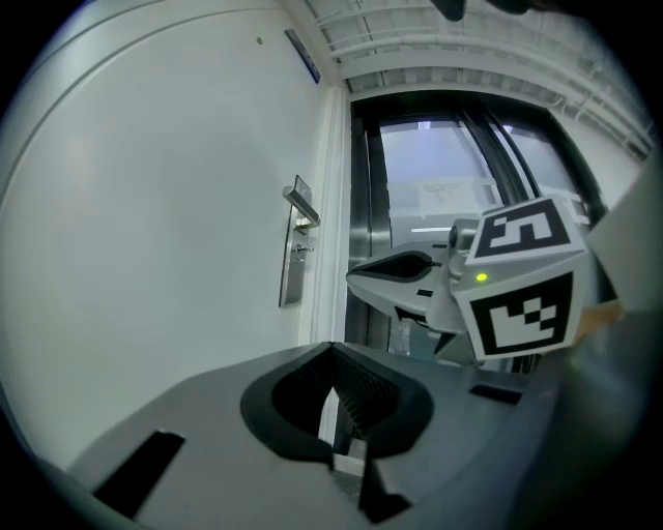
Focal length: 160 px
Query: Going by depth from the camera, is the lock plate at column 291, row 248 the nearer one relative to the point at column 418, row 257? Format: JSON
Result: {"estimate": false}
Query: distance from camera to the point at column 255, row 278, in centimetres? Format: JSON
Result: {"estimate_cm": 25.9}
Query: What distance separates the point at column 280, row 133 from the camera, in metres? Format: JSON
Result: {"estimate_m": 0.293}
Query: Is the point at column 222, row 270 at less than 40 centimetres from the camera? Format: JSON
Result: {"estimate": true}
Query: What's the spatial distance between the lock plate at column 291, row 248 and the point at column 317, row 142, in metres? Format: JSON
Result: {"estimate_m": 0.411}
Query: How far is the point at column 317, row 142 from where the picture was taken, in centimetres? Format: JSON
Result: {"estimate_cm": 45.8}
